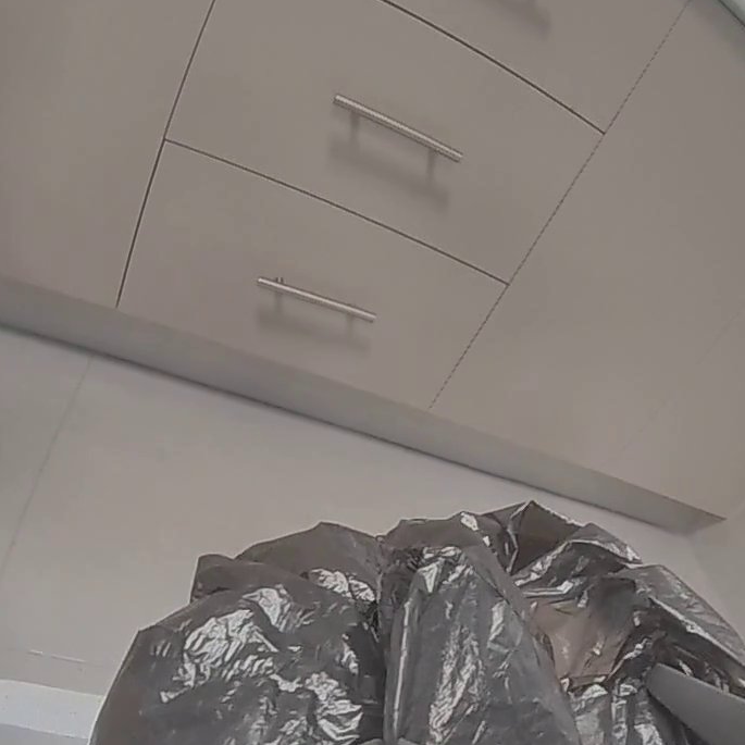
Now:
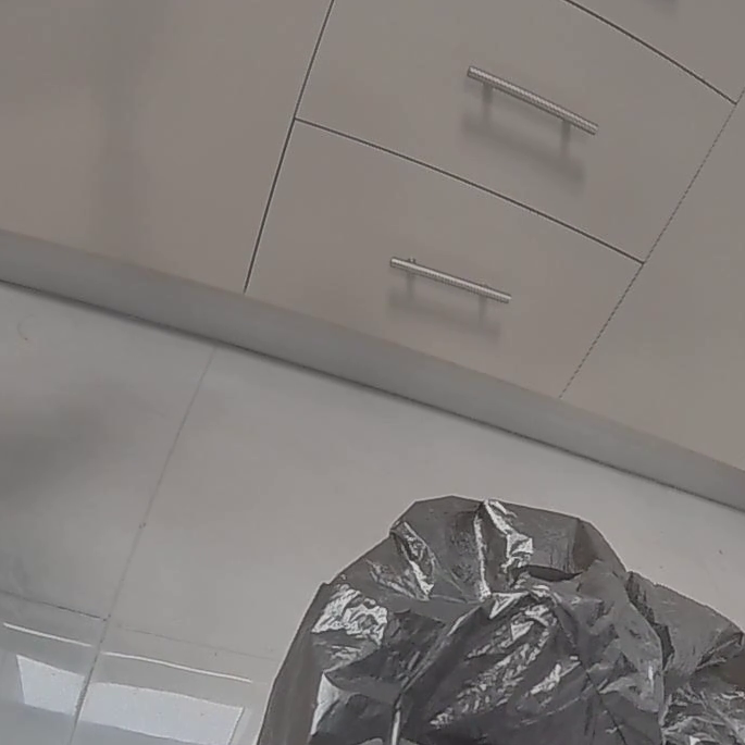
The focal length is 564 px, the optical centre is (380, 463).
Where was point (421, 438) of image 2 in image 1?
[293, 449]
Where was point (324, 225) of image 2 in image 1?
[194, 244]
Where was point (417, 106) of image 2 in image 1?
[285, 129]
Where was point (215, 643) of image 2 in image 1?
[81, 658]
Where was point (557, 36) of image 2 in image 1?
[427, 64]
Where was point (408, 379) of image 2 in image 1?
[282, 390]
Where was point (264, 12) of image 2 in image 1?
[137, 33]
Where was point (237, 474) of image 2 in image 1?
[106, 490]
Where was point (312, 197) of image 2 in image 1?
[182, 216]
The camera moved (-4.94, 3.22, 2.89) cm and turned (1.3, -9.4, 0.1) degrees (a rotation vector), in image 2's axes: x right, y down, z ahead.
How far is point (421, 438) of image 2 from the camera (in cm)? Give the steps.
In image 1: (293, 449)
Lens distortion: small
With the camera's turn undone = (293, 449) rotated by (-1.3, 9.4, -0.1) degrees = (386, 462)
Disparity in x = 386 - 421 = -35 px
Pixels from centre = 386 - 380 = 6 px
Depth = (focal length · move right - pixels from centre · move ahead) / disparity = (564 · (-4.94) - 6 · 2.89) / (-35) = (-2786.16 - 17.34) / (-35) = -2803.5 / (-35) = 80.1 cm
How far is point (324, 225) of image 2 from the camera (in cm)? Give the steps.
In image 1: (194, 244)
Lens distortion: too large to triangulate
Depth ≈ 62.0 cm
